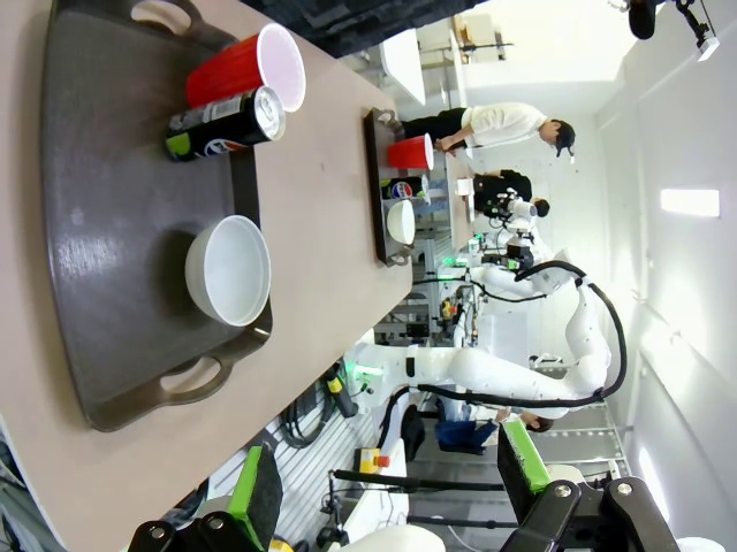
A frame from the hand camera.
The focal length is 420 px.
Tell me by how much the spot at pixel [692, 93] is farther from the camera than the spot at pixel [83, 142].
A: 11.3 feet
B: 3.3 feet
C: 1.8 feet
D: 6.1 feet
D

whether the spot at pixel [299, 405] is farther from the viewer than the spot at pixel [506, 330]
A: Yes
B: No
B

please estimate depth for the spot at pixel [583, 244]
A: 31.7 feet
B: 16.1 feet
B

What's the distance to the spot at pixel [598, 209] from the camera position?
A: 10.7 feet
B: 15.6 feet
B

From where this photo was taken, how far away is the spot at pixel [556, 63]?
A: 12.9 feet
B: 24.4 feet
A

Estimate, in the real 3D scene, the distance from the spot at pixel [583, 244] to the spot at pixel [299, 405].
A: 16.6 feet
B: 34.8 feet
A

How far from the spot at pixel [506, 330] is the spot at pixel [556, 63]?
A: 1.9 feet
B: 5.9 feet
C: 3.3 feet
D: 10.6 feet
D

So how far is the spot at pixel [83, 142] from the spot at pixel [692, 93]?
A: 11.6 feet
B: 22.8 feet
A

